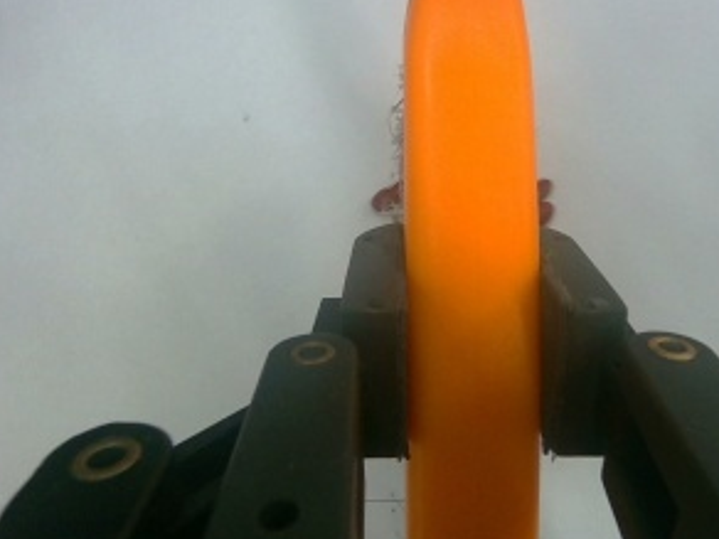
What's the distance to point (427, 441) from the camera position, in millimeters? 85 millimeters
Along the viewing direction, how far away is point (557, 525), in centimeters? 17 centimeters
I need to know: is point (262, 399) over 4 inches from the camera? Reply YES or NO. NO
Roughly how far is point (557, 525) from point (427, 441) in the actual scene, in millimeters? 117 millimeters
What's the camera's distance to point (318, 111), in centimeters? 21 centimeters
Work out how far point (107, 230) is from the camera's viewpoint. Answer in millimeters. 221 millimeters
